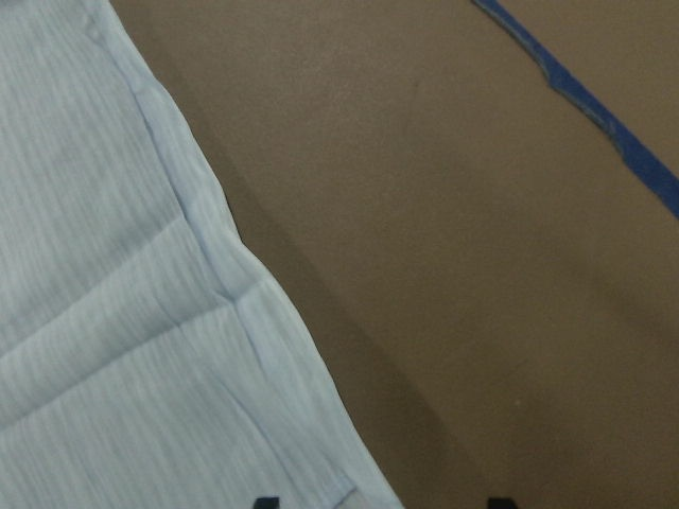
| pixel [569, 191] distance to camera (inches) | 7.1 |
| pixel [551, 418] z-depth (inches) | 6.4 |
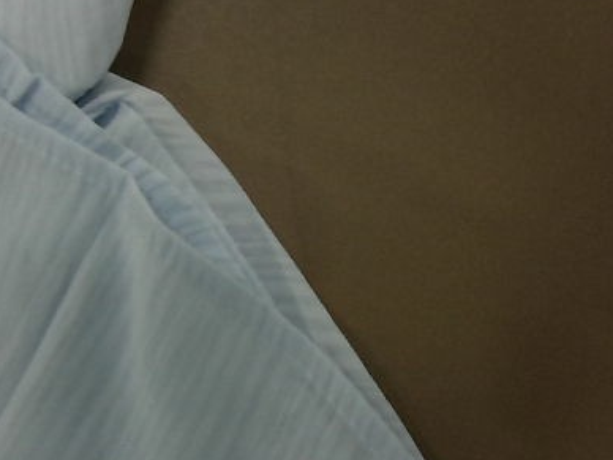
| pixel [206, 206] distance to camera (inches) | 7.3 |
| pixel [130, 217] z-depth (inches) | 7.2 |
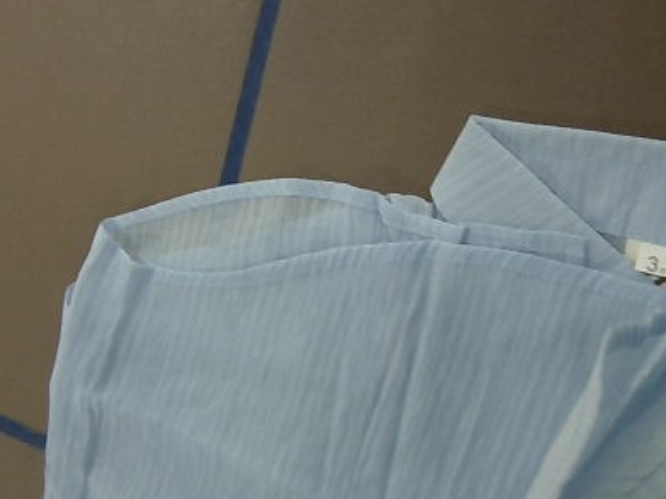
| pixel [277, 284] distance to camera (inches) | 14.9 |
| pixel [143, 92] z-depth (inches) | 16.1 |
